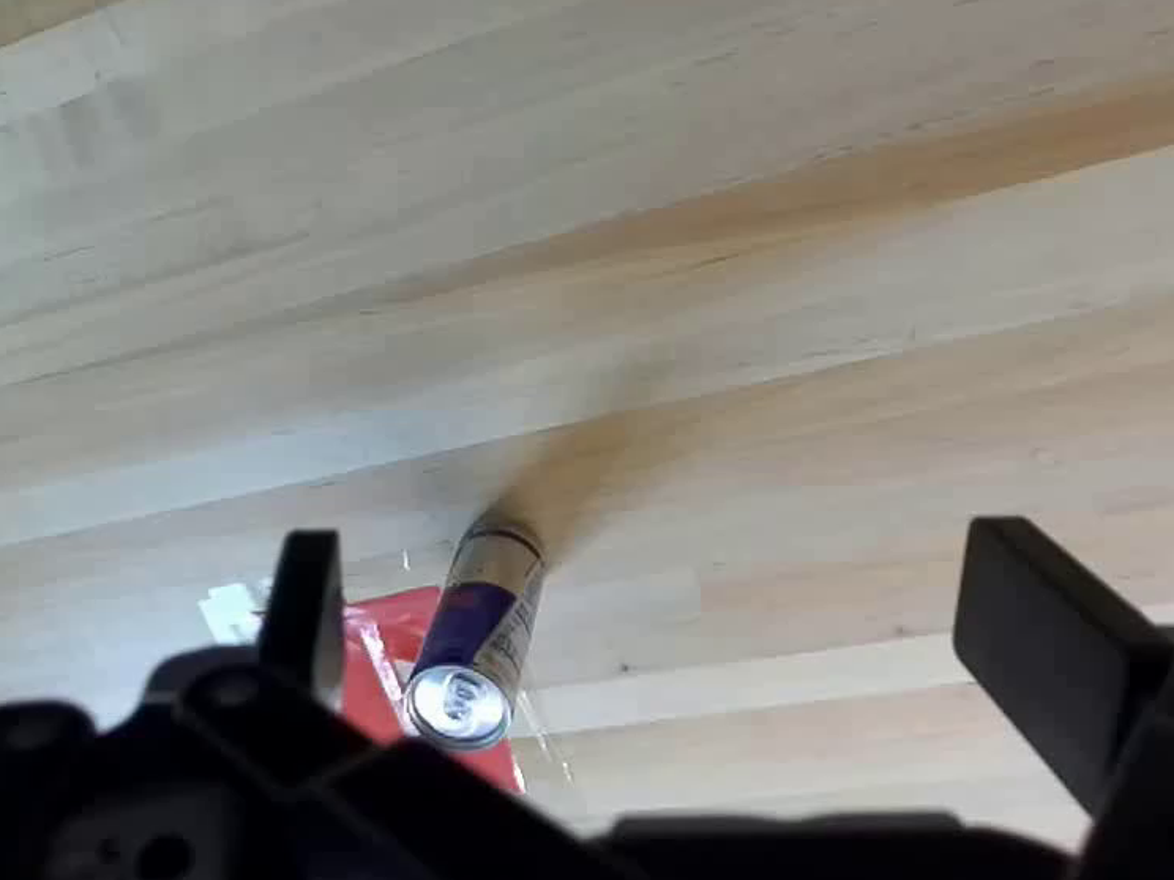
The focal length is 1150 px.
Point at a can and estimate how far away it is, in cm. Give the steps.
Pixel: (461, 682)
Edge pixels: (431, 624), (527, 647)
Size in the image = √((527 - 431)² + (647 - 624)²) = 99 px
True size ≈ 4.9 cm
Distance = focal length · true size / size in the image = 1150 · 4.9 / 99 = 56.9 cm
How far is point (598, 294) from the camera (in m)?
0.579
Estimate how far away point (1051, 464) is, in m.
0.569
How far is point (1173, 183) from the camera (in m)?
0.501
